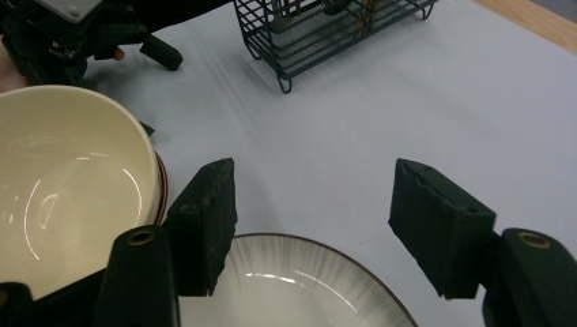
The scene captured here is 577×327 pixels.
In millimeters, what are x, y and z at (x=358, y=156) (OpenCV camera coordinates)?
(60, -6, 251)

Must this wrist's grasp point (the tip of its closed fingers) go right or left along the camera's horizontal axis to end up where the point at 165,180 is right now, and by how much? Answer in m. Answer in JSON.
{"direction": "left", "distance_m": 0.083}

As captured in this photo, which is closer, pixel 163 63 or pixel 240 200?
pixel 240 200

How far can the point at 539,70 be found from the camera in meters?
0.283

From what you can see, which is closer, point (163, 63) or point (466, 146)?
point (466, 146)

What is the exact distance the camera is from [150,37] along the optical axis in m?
0.300

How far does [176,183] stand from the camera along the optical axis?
0.833 feet

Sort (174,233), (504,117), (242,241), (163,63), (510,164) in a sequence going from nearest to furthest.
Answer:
1. (174,233)
2. (242,241)
3. (510,164)
4. (504,117)
5. (163,63)

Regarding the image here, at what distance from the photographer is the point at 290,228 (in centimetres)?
22.4

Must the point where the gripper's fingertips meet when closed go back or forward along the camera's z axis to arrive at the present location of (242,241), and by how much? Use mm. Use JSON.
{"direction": "forward", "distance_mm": 70}

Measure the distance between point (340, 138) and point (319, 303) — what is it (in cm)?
13.8

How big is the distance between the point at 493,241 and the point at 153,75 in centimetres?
34.7

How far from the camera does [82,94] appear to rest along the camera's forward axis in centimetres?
16.7

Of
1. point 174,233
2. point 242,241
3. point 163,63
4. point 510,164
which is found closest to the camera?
point 174,233

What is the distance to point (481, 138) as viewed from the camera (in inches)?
9.82

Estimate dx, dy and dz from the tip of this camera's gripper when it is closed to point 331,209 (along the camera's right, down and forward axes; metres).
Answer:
(0.025, 0.029, 0.116)

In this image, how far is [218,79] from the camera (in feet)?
1.037

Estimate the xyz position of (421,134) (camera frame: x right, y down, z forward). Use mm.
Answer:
(116, -25, 257)

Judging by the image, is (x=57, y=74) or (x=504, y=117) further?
(x=504, y=117)

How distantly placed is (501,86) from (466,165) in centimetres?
10.2

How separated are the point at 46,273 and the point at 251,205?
13.5 centimetres

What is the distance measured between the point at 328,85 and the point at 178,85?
0.522 feet

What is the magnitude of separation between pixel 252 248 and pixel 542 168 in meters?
0.232

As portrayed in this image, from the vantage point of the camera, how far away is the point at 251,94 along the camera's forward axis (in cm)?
30.0

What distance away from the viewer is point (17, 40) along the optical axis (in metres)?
0.217

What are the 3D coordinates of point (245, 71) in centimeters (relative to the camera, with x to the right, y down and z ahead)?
(-4.5, -9.8, 31.8)

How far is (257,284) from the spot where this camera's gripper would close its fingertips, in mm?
107
